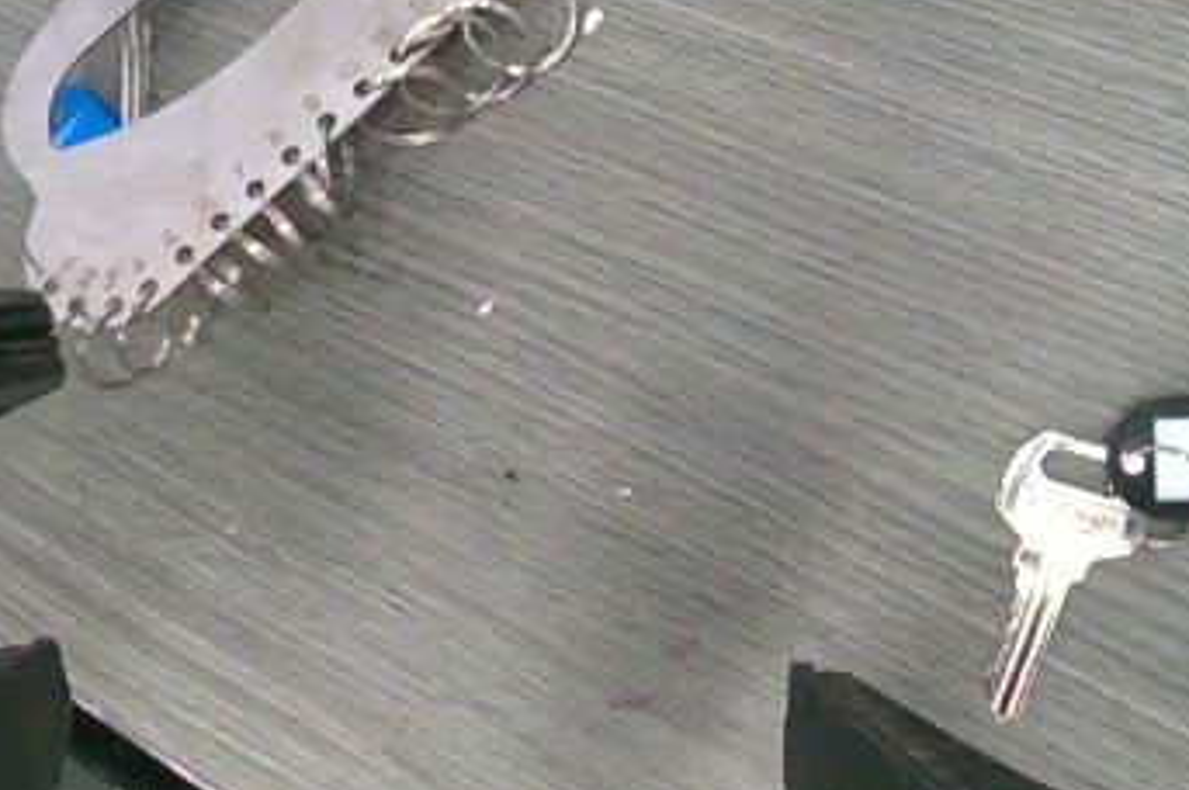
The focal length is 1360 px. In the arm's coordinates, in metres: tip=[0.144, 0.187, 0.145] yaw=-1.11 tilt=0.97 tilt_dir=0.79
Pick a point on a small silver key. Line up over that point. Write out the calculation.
Small silver key: at (1065, 524)
Where the gripper would land: (703, 640)
Gap right in the picture ≈ 0.066 m
Gap up in the picture ≈ 0.023 m
Picture right, in the arm's axes = (cos(yaw), sin(yaw)) = (cos(-1.11), sin(-1.11)) = (0.445, -0.896)
Picture up, in the arm's axes = (-sin(yaw), cos(yaw)) = (0.896, 0.445)
Move = gap right × picture right + gap up × picture up = 0.066 × (0.445, -0.896) + 0.023 × (0.896, 0.445) = (0.050, -0.049) m
Goal = tip + move = (0.144, 0.187) + (0.050, -0.049) = (0.194, 0.138) m
Length of the move = √(0.050² + (-0.049)²) = 0.070 m
Lined up to begin with (within 0.02 m)? 0.070 ≥ 0.02, so no
